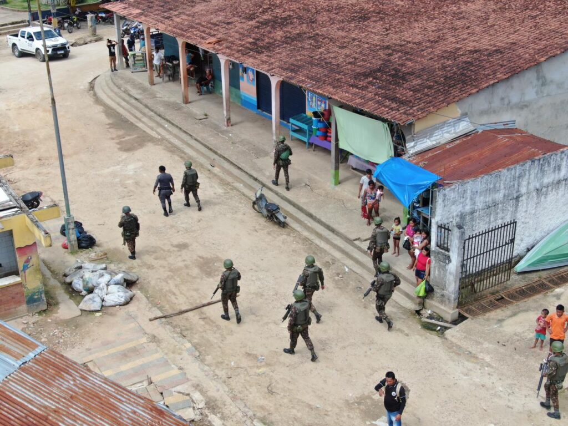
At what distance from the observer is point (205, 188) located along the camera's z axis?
19.9 meters

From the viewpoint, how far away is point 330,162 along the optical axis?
20.5 metres

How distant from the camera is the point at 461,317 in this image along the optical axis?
1413 cm

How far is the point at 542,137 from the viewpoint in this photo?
18.0 m

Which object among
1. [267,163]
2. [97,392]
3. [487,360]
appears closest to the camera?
[97,392]

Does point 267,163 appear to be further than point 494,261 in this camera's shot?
Yes

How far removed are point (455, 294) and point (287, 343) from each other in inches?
132

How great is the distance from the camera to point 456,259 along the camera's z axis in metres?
13.7

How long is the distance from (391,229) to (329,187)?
300cm

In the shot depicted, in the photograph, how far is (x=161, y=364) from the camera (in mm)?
12734

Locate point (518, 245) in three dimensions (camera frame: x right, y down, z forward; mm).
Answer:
(4966, 688, 15445)

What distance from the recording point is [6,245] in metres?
14.1

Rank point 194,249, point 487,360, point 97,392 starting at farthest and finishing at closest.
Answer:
1. point 194,249
2. point 487,360
3. point 97,392

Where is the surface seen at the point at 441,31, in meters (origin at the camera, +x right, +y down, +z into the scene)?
(4.09, -4.71, 18.95)

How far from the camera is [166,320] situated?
14172 mm

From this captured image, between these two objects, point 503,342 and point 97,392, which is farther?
point 503,342

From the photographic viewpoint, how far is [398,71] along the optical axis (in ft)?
56.7

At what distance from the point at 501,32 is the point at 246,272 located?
8835 millimetres

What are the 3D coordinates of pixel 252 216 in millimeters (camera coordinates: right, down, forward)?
(-803, 77, 18344)

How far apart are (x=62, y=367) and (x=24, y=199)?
7.40 metres

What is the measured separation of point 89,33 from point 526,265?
29533mm

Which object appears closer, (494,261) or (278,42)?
(494,261)

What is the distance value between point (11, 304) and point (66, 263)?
236cm
